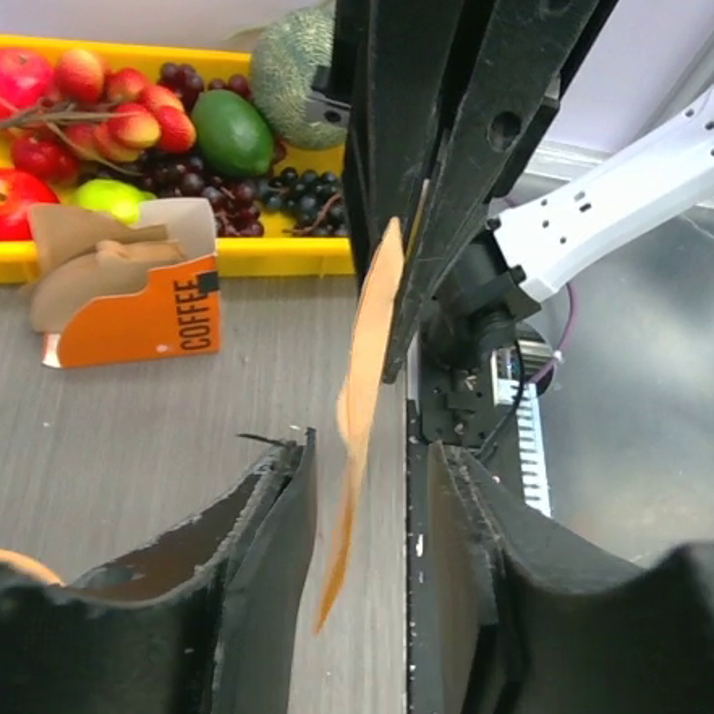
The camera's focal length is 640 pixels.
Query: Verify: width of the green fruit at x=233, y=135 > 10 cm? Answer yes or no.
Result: no
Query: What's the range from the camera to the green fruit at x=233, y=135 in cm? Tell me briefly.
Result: Roughly 55.5 cm from the viewpoint.
